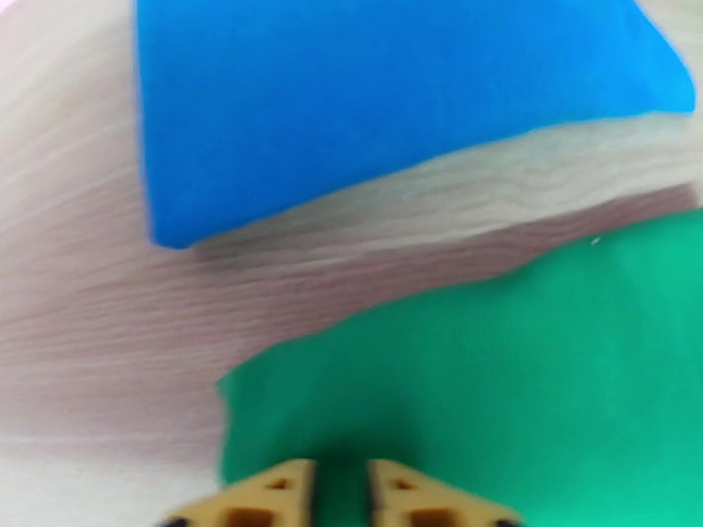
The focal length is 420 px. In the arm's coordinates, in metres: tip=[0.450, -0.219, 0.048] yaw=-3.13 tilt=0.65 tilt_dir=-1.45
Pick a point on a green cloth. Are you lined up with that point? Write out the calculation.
Green cloth: pixel (557, 387)
Going straight down, the gripper lands at: (349, 464)
Gap right in the picture: about 0.059 m
Gap up in the picture: about 0.017 m
Picture right, in the arm's axes = (cos(yaw), sin(yaw)) = (cos(-3.13), sin(-3.13)) = (-1.000, -0.012)
Picture up, in the arm's axes = (-sin(yaw), cos(yaw)) = (0.012, -1.000)
Move = gap right * picture right + gap up * picture up = 0.059 * (-1.000, -0.012) + 0.017 * (0.012, -1.000) = (-0.059, -0.018) m
New position = tip + move = (0.450, -0.219) + (-0.059, -0.018) = (0.391, -0.237) m
Distance to move = sqrt((-0.059)^2 + (-0.018)^2) = 0.062 m
Lined up (within 0.02 m)? 0.062 >= 0.02, so no
